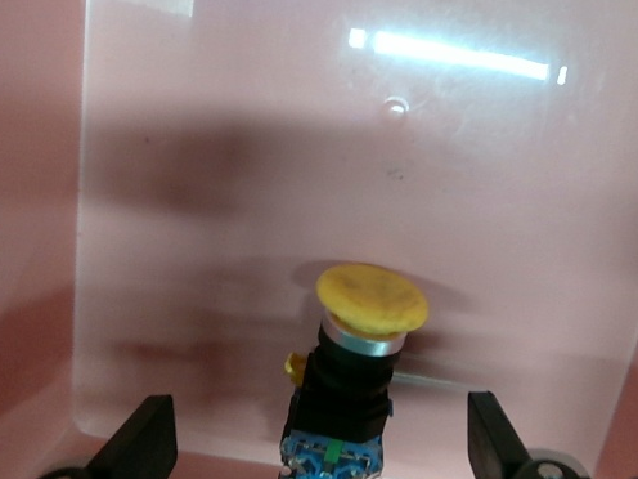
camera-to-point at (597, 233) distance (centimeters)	17.4
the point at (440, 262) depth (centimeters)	18.3
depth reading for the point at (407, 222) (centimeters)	18.0
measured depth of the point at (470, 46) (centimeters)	16.3
